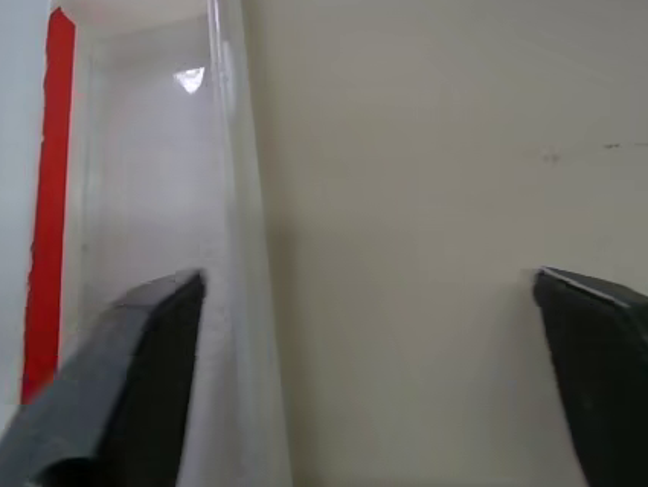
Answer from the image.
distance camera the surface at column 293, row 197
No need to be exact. Around 0.12 meters.
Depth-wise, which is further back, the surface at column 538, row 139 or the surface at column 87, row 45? That's the surface at column 87, row 45.
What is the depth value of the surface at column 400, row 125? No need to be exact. Looks like 0.12 meters.
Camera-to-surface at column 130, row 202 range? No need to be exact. Looks like 0.13 meters.
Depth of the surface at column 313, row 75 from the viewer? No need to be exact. Estimated at 0.13 meters.
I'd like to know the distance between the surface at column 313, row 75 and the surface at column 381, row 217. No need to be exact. It's about 0.04 meters.
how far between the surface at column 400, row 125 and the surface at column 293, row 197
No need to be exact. Estimated: 0.03 meters.
